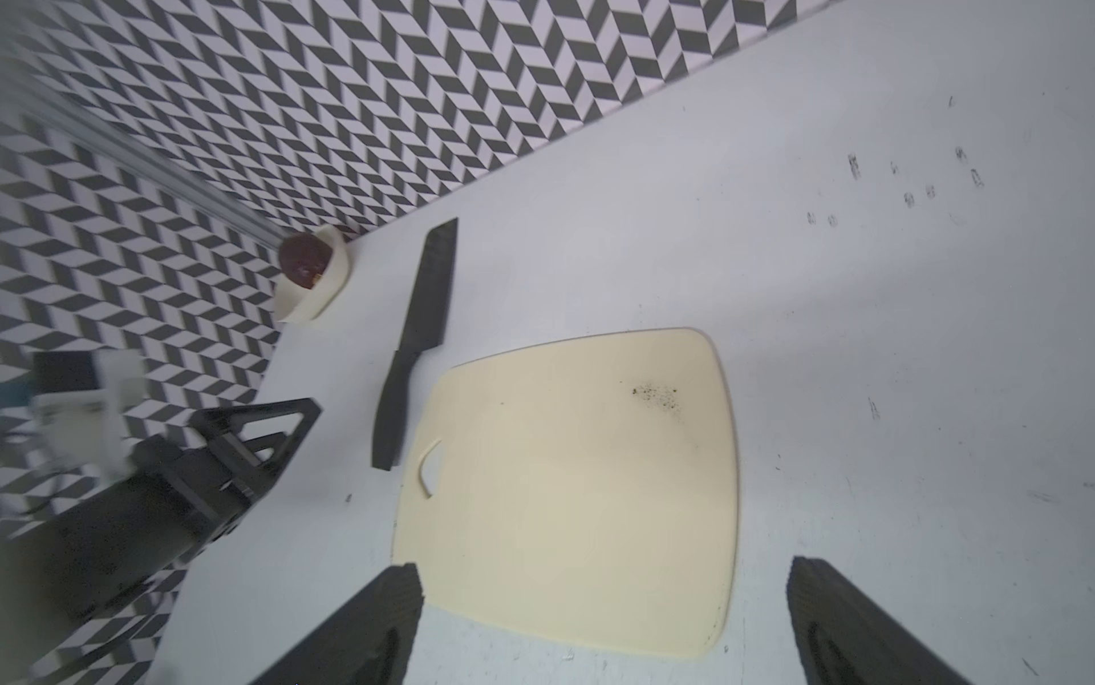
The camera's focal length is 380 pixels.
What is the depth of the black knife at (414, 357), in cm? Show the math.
True size ≈ 27.8 cm
Edge pixels: (382, 470), (454, 218)
Apparent size = √((454 - 382)² + (470 - 218)²) = 262 px
Distance = focal length · true size / apparent size = 380 · 27.8 / 262 = 40.3 cm
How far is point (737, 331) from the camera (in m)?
0.251
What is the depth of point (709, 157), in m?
0.319
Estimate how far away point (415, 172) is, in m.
0.532
